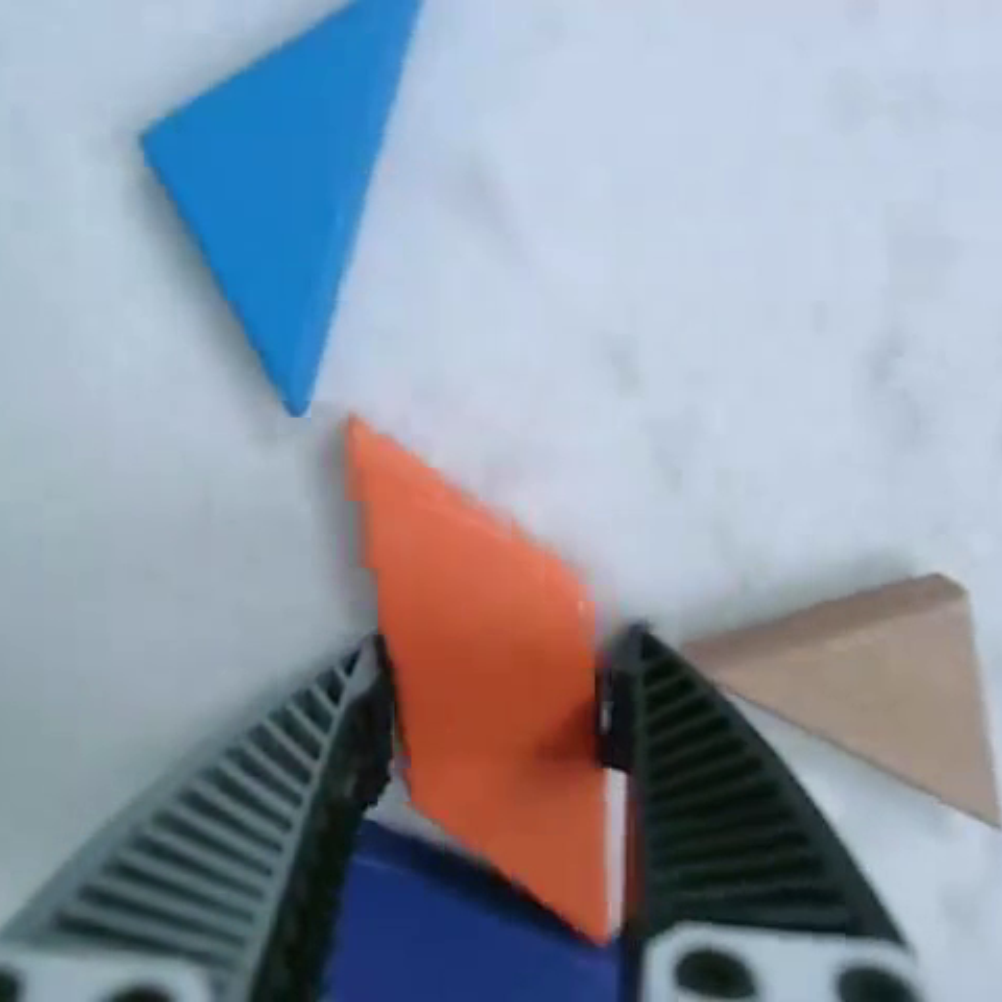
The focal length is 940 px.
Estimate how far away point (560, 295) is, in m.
0.105
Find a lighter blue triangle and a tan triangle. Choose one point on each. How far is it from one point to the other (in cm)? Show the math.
Lighter blue triangle: at (289, 178), depth ≈ 9.3 cm
Tan triangle: at (871, 677), depth ≈ 11.0 cm
Gap in the image plane ≈ 8.3 cm
Depth gap = 11.0 - 9.3 = 1.7 cm
Straight-line distance = √(gap in the image plane² + depth gap²) = √(8.3² + 1.7²) = 8.5 cm
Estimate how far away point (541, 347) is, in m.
0.106
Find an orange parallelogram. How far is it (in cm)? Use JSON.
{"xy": [476, 606], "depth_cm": 10.7}
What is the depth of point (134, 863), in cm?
8.7
